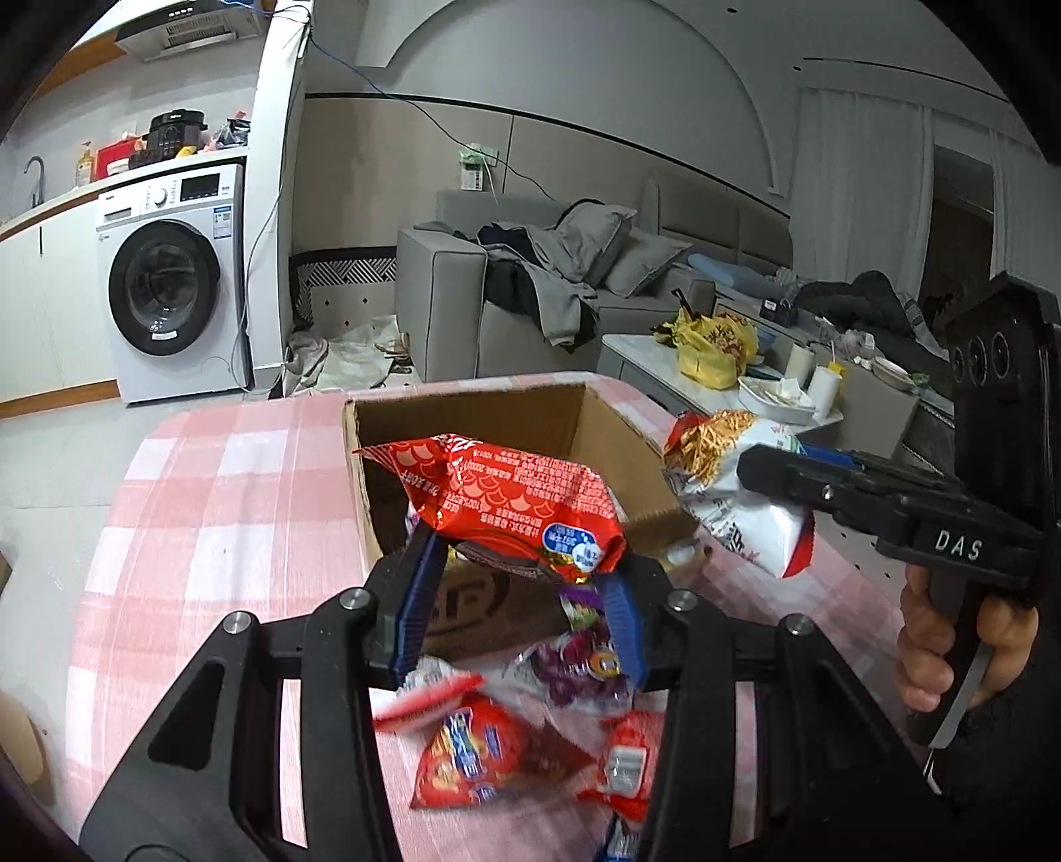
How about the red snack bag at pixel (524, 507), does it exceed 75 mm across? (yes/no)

No.

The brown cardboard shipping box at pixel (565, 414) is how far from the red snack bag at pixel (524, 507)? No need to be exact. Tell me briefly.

Estimated: 439 mm.

